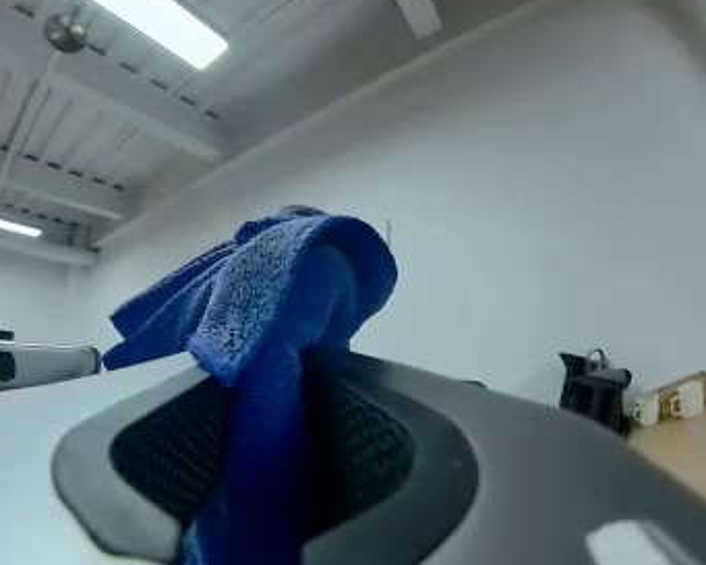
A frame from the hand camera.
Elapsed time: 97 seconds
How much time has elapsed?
97 seconds have elapsed.
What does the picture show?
A gripper holds a blue cloth in a white-walled room, with a black object and white mugs on a wooden surface off to the right.
What's the camera depth reading for the cloth at (261, 340)?
About 9.2 centimeters from the camera.
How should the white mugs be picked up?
Grip each mug gently by its handle or around its body, keeping it upright.
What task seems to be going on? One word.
Grasping
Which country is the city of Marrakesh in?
Morocco
